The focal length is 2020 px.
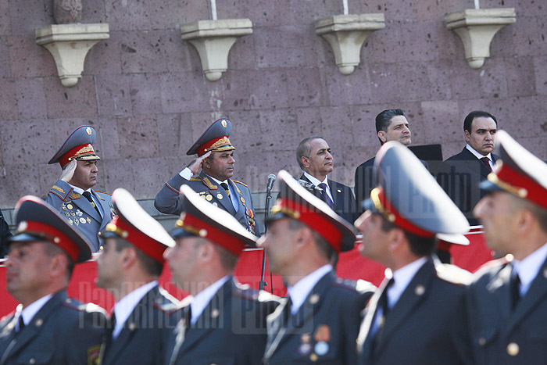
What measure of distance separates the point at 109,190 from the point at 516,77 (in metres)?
5.49

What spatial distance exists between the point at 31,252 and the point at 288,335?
1.75 meters

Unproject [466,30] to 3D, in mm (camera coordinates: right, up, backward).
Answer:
(2195, 1736, -23000)

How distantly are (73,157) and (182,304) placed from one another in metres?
8.03

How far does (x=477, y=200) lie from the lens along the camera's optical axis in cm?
1562

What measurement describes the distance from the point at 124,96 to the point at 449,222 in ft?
45.3

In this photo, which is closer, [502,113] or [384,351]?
[384,351]

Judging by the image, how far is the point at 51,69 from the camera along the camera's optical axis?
2052 cm

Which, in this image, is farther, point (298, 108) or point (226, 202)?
point (298, 108)

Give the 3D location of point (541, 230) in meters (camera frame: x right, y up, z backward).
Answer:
(0.95, -0.17, -7.17)

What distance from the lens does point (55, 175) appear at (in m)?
20.4

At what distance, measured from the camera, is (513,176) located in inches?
288

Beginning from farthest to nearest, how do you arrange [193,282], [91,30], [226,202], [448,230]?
[91,30]
[226,202]
[193,282]
[448,230]

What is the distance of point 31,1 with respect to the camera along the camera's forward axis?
2033 cm

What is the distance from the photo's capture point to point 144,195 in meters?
21.0

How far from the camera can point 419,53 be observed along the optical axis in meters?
23.1

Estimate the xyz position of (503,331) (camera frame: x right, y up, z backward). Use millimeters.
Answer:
(811, -523, -7113)

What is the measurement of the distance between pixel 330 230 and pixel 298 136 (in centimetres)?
1367

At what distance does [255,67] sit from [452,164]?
5.83 meters

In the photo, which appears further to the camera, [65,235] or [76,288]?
[76,288]

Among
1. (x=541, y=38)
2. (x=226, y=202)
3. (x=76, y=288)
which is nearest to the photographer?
(x=76, y=288)

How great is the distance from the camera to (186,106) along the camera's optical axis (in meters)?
21.4

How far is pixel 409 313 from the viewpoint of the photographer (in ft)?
24.4
